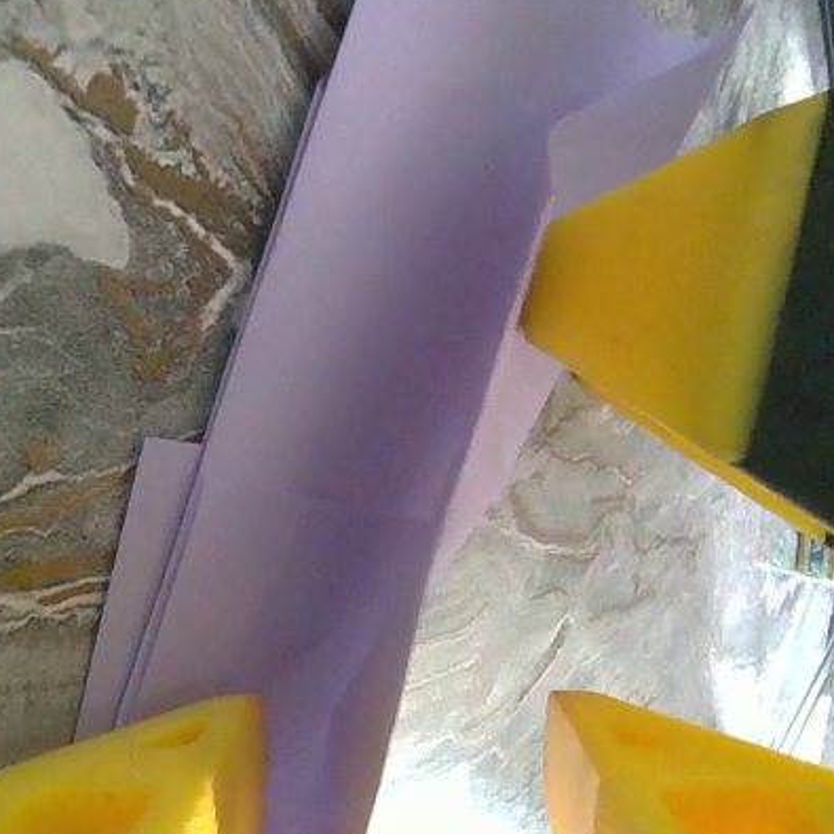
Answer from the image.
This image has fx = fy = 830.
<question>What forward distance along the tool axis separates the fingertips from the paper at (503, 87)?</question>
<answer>Close to 6.4 cm.</answer>
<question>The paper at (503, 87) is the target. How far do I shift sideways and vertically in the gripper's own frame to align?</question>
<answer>Go 1.5 cm right and 6.4 cm up.</answer>
